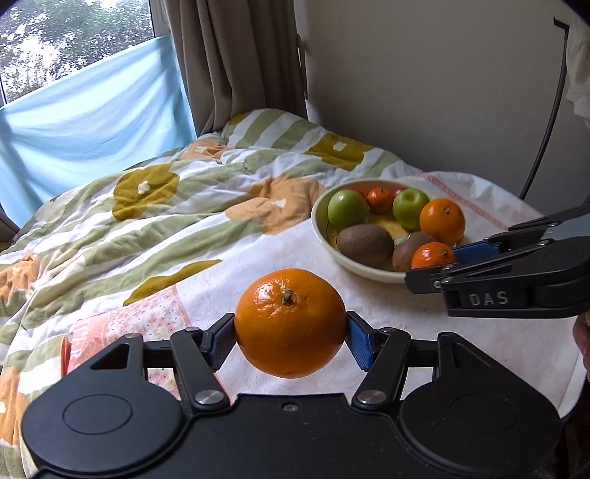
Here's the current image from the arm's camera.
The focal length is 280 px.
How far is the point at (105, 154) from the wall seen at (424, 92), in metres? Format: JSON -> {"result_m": 1.465}
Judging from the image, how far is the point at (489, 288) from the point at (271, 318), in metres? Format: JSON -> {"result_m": 0.098}
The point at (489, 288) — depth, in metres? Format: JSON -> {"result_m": 0.093}
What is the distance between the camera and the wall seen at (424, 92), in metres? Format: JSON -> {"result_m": 0.796}
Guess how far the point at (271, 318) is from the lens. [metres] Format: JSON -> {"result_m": 0.122}
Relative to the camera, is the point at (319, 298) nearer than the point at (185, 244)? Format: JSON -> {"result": true}
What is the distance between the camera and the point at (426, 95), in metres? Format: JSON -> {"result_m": 0.794}
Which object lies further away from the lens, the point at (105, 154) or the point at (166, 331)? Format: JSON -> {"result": "point at (105, 154)"}
